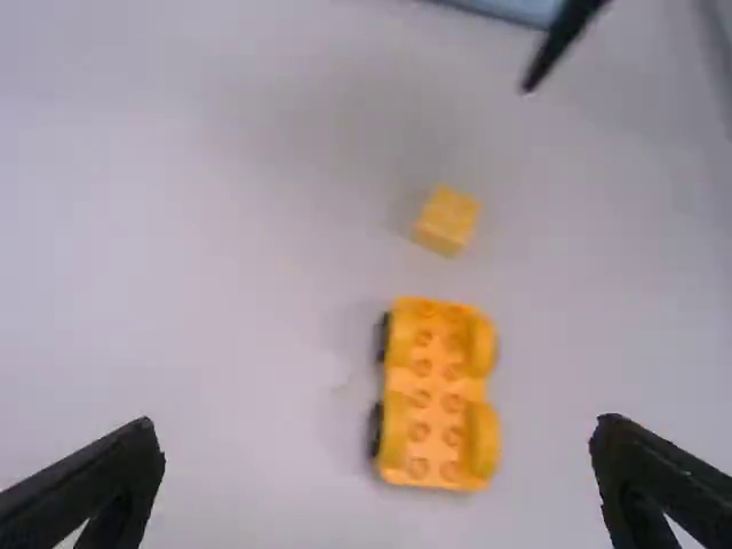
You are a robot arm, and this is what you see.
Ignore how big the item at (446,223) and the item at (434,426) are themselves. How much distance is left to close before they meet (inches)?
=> 1.7
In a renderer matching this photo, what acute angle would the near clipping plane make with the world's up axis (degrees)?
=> 61
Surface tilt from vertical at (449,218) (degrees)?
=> 87
